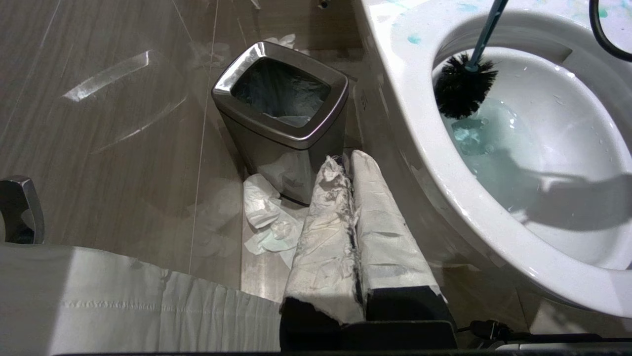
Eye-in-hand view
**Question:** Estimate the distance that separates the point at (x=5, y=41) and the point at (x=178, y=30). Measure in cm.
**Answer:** 32.2 cm

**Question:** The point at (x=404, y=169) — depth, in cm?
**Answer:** 42.8 cm

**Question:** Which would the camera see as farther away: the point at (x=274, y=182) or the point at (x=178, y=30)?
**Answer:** the point at (x=274, y=182)

